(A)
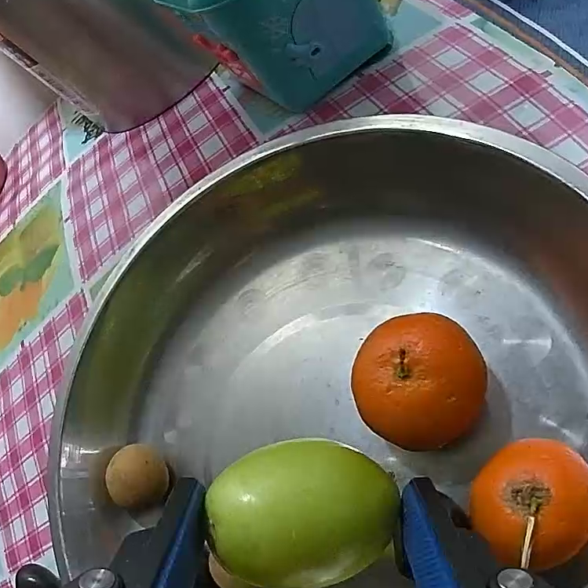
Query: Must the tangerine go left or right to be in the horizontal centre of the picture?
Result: left
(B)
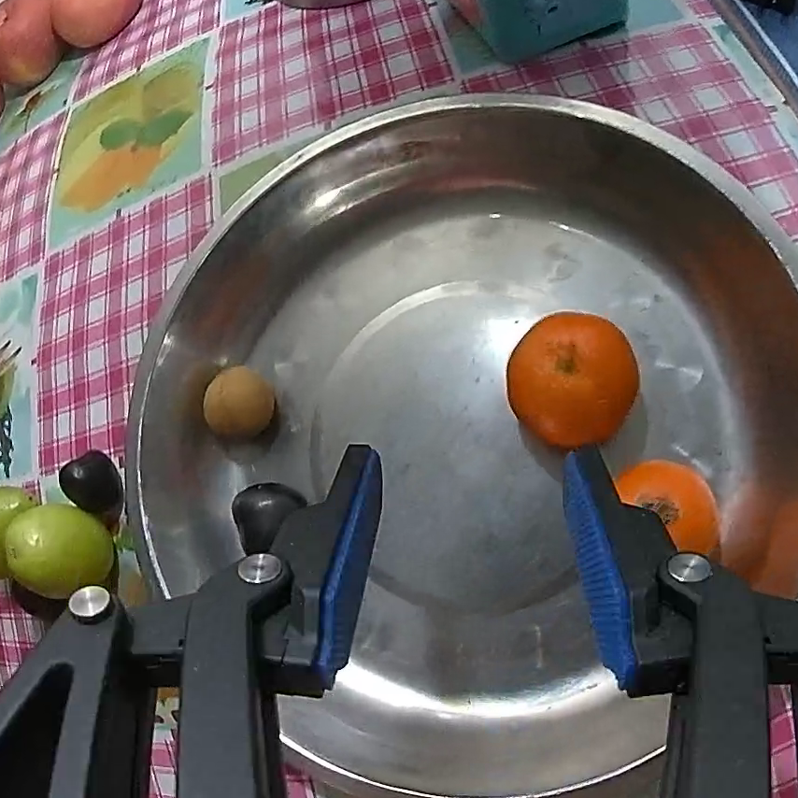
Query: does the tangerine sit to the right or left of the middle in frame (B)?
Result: right
